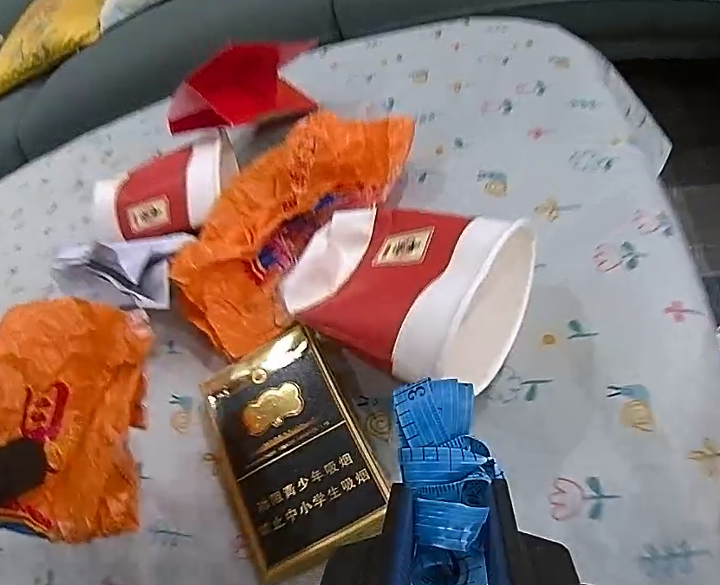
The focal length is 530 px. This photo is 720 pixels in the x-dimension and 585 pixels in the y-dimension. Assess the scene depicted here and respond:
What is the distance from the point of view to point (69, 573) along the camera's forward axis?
0.665 feet

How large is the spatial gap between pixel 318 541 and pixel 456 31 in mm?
378

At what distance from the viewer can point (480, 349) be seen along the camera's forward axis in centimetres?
19.5

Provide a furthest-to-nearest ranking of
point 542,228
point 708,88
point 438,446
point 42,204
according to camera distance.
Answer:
point 708,88, point 42,204, point 542,228, point 438,446

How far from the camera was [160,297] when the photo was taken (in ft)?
0.823

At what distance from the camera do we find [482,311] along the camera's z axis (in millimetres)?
197

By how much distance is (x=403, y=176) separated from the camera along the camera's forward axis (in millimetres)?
287

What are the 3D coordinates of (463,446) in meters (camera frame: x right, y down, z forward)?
(0.025, 0.038, 0.126)

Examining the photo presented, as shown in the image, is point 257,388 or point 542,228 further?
point 542,228

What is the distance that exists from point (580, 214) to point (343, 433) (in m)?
0.147

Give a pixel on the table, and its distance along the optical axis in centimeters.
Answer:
[577,151], 26.2 centimeters

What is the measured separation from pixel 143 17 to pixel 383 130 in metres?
0.905

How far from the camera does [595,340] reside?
0.193 meters

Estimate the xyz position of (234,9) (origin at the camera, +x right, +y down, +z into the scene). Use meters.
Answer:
(-0.224, -0.474, 0.796)

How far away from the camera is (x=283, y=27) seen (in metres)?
0.778

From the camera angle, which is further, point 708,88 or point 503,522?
point 708,88

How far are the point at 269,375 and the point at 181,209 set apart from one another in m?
0.121

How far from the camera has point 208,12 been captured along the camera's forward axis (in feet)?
2.677
